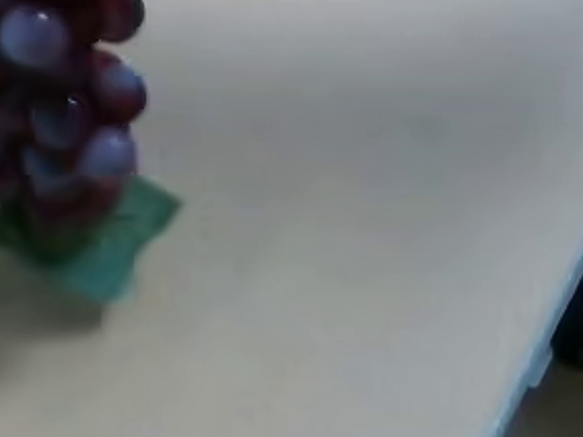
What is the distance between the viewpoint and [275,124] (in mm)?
484

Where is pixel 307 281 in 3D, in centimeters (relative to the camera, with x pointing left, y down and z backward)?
(-0.6, 2.2, -44.0)

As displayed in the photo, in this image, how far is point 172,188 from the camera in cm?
46.1

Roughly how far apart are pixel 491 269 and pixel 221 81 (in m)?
0.131

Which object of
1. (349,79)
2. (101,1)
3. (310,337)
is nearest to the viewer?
(101,1)

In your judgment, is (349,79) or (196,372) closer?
(196,372)

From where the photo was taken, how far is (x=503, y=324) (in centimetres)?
43.4

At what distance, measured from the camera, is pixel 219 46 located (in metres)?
0.509

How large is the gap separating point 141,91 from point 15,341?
95mm

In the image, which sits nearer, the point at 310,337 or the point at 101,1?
the point at 101,1

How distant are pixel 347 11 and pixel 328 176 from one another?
0.090 m

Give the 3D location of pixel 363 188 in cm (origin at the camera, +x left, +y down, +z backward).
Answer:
(-2.7, -1.1, -46.8)

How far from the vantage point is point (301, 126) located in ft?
1.592

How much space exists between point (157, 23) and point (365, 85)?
0.089 m

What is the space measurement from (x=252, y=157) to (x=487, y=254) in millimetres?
94

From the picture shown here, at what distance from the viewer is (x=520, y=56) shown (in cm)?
51.7

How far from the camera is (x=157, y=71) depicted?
1.635ft

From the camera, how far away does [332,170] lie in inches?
18.59

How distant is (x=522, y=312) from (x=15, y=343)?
0.173 m

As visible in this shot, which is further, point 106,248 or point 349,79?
point 349,79

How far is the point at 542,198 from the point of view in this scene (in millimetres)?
471

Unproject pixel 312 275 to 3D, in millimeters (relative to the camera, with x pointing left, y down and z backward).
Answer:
(-7, 20, -441)

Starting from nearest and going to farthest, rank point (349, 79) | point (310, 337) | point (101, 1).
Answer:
1. point (101, 1)
2. point (310, 337)
3. point (349, 79)
